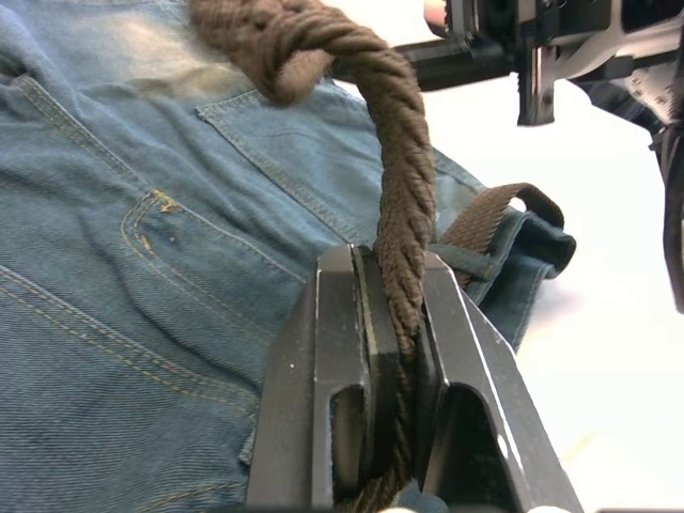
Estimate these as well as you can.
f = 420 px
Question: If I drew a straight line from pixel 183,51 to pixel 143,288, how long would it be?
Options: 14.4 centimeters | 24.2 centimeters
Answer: 24.2 centimeters

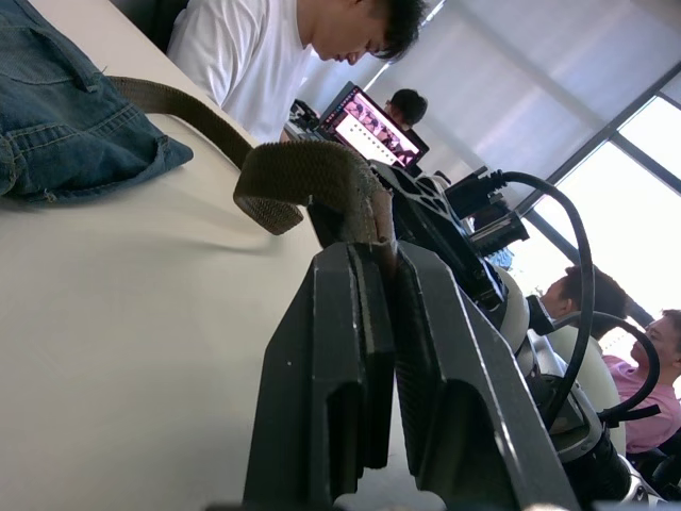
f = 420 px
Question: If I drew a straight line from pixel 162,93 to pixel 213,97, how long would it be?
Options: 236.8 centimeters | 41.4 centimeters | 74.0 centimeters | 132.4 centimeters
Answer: 41.4 centimeters

